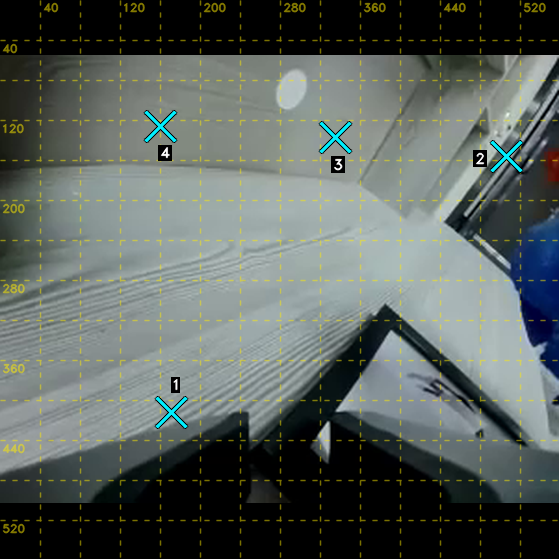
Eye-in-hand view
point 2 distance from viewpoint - 1740 millimetres.
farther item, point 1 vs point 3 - Point 3.
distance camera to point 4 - 225 millimetres.
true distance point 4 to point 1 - 235 millimetres.
